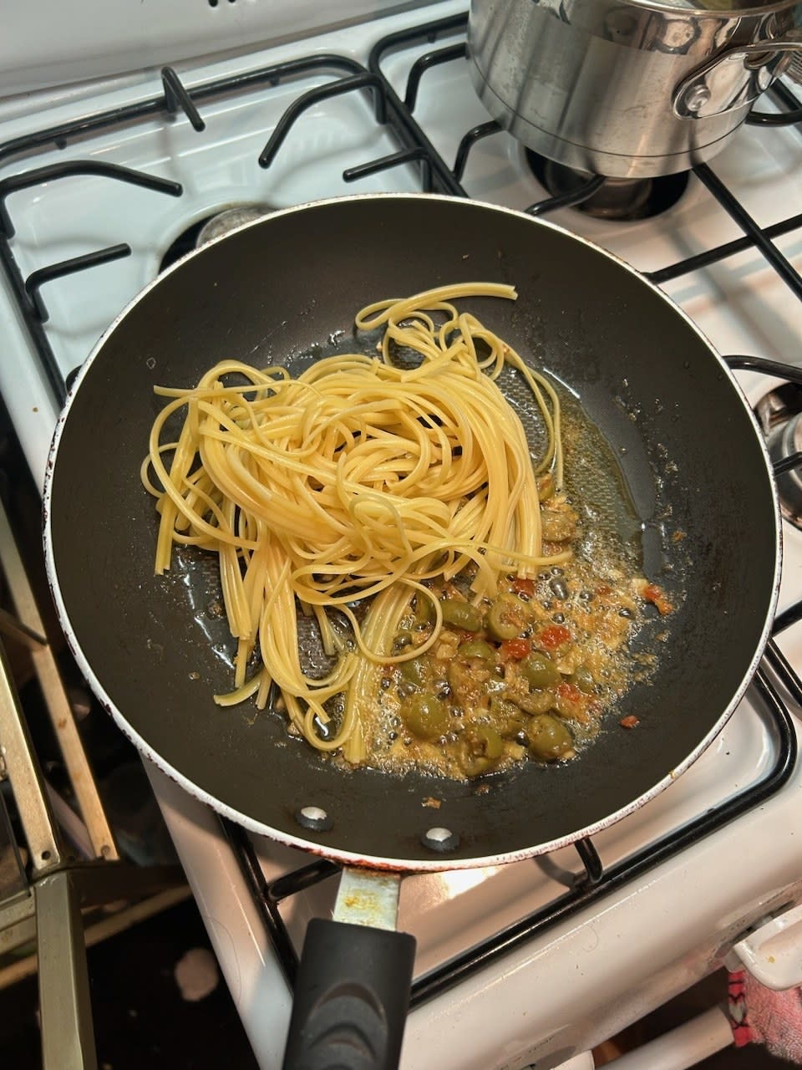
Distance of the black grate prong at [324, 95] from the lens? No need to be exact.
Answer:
Approx. 54 centimeters.
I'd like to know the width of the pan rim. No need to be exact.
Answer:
Approx. 27 centimeters.
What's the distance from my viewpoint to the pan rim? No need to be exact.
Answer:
Approx. 39 centimeters.
